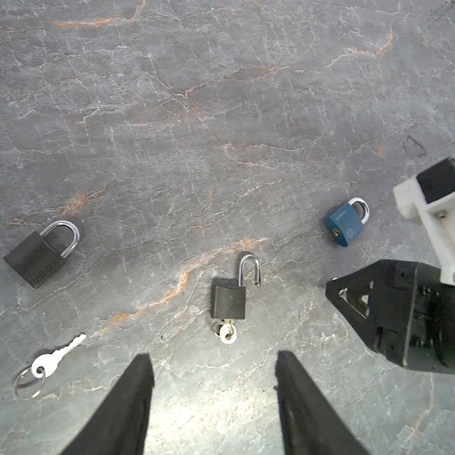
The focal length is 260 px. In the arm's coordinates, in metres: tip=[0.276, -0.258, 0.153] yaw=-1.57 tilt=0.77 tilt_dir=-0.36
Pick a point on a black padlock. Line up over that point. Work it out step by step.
Black padlock: pixel (228, 296)
Where the gripper would land: (155, 327)
Error right in the picture ≈ 0.065 m
Error up in the picture ≈ 0.024 m
Picture right, in the arm's axes = (cos(yaw), sin(yaw)) = (cos(-1.57), sin(-1.57)) = (0.001, -1.000)
Picture up, in the arm's axes = (-sin(yaw), cos(yaw)) = (1.000, 0.001)
Move = error right × picture right + error up × picture up = 0.065 × (0.001, -1.000) + 0.024 × (1.000, 0.001) = (0.024, -0.065) m
Target = tip + move = (0.276, -0.258) + (0.024, -0.065) = (0.300, -0.323) m
Distance to move = √(0.024² + (-0.065)²) = 0.069 m
Lined up already (within 0.02 m)? 0.069 ≥ 0.02, so no
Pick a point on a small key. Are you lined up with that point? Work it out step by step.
Small key: pixel (46, 361)
Where the gripper would land: (155, 327)
Error right in the picture ≈ -0.080 m
Error up in the picture ≈ -0.019 m
Picture right, in the arm's axes = (cos(yaw), sin(yaw)) = (cos(-1.57), sin(-1.57)) = (0.001, -1.000)
Picture up, in the arm's axes = (-sin(yaw), cos(yaw)) = (1.000, 0.001)
Move = error right × picture right + error up × picture up = -0.080 × (0.001, -1.000) + (-0.019) × (1.000, 0.001) = (-0.019, 0.080) m
Target = tip + move = (0.276, -0.258) + (-0.019, 0.080) = (0.257, -0.178) m
Distance to move = √((-0.019)² + 0.080²) = 0.082 m
Lined up (within 0.02 m)? 0.082 ≥ 0.02, so no
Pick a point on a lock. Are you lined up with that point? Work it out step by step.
Lock: pixel (34, 258)
Where the gripper would land: (155, 327)
Error right in the picture ≈ -0.095 m
Error up in the picture ≈ 0.051 m
Picture right, in the arm's axes = (cos(yaw), sin(yaw)) = (cos(-1.57), sin(-1.57)) = (0.001, -1.000)
Picture up, in the arm's axes = (-sin(yaw), cos(yaw)) = (1.000, 0.001)
Move = error right × picture right + error up × picture up = -0.095 × (0.001, -1.000) + 0.051 × (1.000, 0.001) = (0.051, 0.095) m
Target = tip + move = (0.276, -0.258) + (0.051, 0.095) = (0.327, -0.163) m
Distance to move = √(0.051² + 0.095²) = 0.108 m
Lined up (within 0.02 m)? 0.108 ≥ 0.02, so no
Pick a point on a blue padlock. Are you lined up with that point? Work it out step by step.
Blue padlock: pixel (345, 225)
Where the gripper would land: (155, 327)
Error right in the picture ≈ 0.206 m
Error up in the picture ≈ 0.096 m
Picture right, in the arm's axes = (cos(yaw), sin(yaw)) = (cos(-1.57), sin(-1.57)) = (0.001, -1.000)
Picture up, in the arm's axes = (-sin(yaw), cos(yaw)) = (1.000, 0.001)
Move = error right × picture right + error up × picture up = 0.206 × (0.001, -1.000) + 0.096 × (1.000, 0.001) = (0.096, -0.206) m
Target = tip + move = (0.276, -0.258) + (0.096, -0.206) = (0.372, -0.464) m
Distance to move = √(0.096² + (-0.206)²) = 0.227 m
Lined up (within 0.02 m)? 0.227 ≥ 0.02, so no
